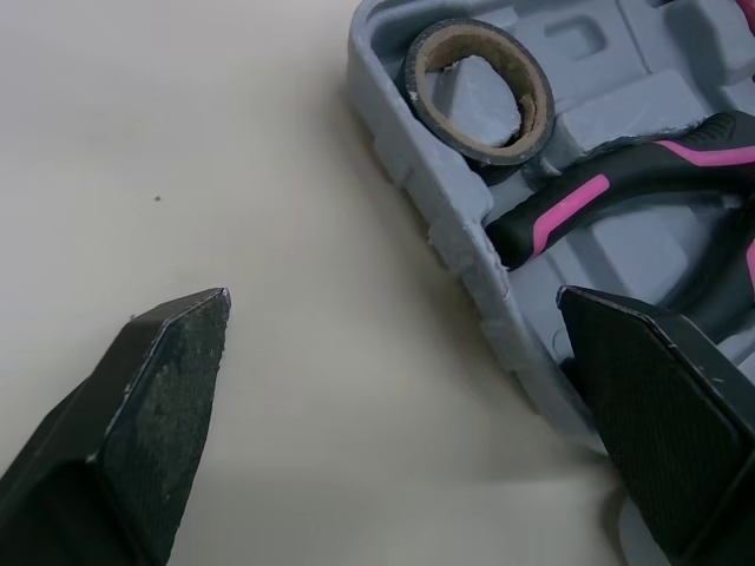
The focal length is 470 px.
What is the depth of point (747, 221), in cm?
12.3
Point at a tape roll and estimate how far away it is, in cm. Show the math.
Pixel: (478, 89)
Opposite edges: (421, 32), (539, 150)
Apparent size = √((539 − 421)² + (150 − 32)²) = 167 px
Actual size ≈ 3.9 cm
Distance from the camera = focal length × actual size ÷ apparent size = 470 × 3.9 ÷ 167 = 11.0 cm
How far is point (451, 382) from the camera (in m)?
0.107
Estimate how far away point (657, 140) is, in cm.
12.1
